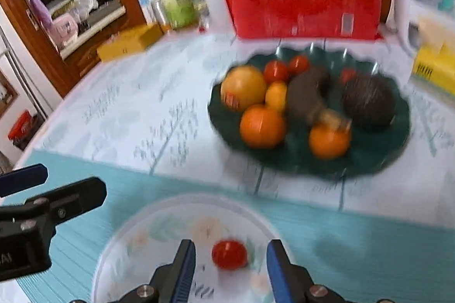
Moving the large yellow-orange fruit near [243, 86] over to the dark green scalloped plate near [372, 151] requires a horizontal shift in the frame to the right.
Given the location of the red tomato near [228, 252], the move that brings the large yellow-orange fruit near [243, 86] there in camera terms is 0.016 m to the left, 0.158 m down and 0.072 m back.
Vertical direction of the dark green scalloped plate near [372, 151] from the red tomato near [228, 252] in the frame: up
